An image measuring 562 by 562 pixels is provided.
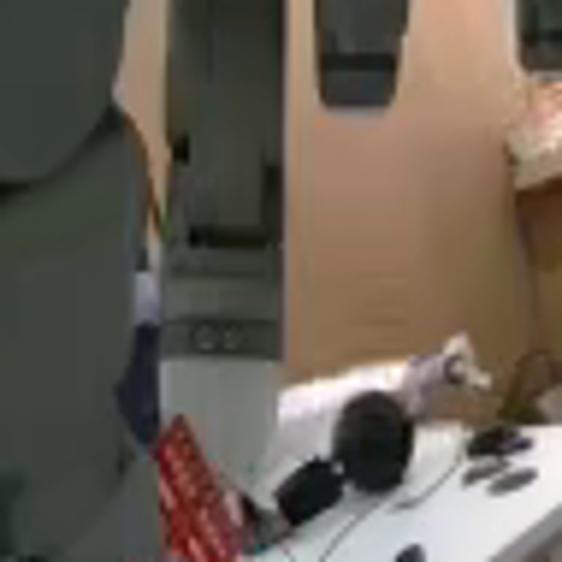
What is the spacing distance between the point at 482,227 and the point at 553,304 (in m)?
0.446

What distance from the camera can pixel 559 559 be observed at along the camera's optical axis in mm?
870

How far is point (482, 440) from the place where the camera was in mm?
1084

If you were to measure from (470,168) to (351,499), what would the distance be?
8.628ft

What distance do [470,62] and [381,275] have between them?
936mm

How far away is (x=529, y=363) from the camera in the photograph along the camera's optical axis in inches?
141.42

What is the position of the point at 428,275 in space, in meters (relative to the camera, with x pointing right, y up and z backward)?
(0.614, 0.016, -3.354)

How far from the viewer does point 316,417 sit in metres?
1.179

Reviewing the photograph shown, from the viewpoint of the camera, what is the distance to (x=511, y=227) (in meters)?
3.646

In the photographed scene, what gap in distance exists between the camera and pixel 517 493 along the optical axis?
0.885 metres

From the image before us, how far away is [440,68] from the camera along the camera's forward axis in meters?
3.534

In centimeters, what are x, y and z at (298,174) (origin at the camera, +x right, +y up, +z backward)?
(6.9, 29.7, -307.6)

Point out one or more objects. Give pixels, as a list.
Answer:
- pcb board (198, 529)

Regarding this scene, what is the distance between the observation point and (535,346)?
11.959ft

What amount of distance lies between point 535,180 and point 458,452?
257.6cm
